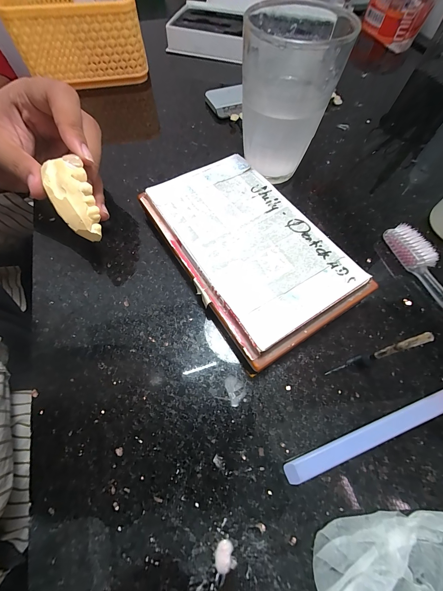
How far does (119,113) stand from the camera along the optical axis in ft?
1.006

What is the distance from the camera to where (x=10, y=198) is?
0.696 ft

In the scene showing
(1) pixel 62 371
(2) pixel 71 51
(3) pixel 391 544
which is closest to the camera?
(3) pixel 391 544

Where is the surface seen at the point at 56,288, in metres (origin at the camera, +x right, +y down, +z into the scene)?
(-0.113, -0.005, 0.166)

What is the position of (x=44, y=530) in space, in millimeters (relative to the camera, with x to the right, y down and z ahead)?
(-81, 107, 110)

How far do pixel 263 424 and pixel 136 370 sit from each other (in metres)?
0.078

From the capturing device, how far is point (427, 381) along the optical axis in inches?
5.55

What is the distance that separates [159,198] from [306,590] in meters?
0.223

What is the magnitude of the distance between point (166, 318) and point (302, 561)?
0.134 m

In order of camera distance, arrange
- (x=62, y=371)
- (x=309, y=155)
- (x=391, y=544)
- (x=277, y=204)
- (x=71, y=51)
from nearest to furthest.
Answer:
(x=391, y=544) → (x=62, y=371) → (x=277, y=204) → (x=71, y=51) → (x=309, y=155)

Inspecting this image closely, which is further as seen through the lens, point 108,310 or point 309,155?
point 309,155

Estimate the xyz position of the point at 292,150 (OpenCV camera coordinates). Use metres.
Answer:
(0.055, -0.113, 0.189)

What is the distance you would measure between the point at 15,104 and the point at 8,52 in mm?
1210

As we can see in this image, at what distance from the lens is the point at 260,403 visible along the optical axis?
135mm

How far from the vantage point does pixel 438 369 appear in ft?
0.474

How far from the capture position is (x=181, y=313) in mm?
159

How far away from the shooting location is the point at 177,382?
5.51 inches

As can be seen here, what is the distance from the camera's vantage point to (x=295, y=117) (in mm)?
160

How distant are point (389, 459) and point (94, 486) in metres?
0.148

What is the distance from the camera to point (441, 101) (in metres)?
0.340

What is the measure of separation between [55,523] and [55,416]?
46 mm

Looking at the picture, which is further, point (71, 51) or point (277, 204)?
point (71, 51)

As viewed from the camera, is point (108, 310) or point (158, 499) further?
point (108, 310)
